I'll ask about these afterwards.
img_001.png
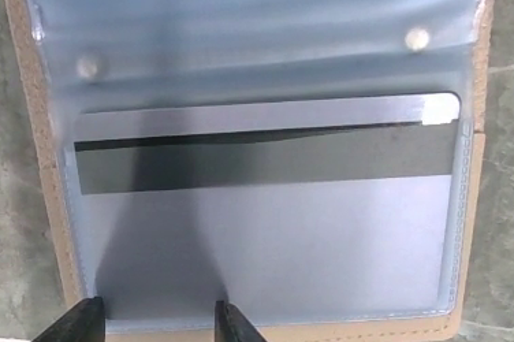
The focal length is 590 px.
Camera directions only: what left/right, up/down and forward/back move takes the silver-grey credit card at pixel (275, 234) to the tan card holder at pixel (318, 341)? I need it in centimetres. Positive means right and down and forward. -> 1.5, 2.9, 1.9
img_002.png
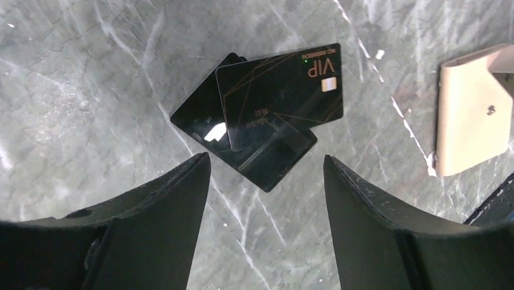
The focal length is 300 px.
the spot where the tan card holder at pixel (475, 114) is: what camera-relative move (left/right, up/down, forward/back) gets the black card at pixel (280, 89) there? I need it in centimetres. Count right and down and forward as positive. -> 16.8, 1.3, 6.3
